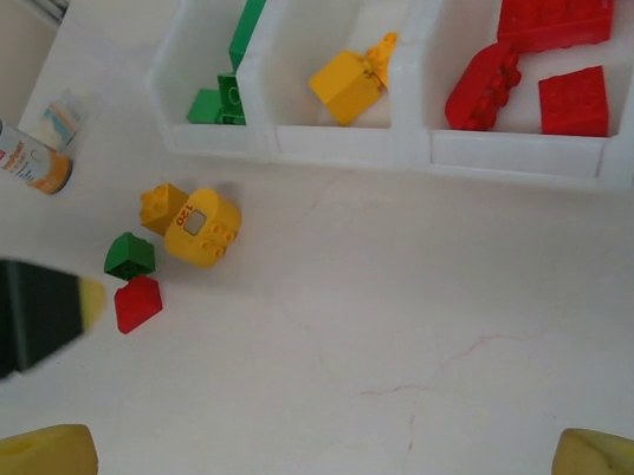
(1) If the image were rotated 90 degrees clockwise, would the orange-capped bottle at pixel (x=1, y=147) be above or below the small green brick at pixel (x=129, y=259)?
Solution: above
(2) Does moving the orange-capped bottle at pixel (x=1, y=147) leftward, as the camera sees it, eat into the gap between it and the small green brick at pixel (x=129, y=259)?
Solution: no
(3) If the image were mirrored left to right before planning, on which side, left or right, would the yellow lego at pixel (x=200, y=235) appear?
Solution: right
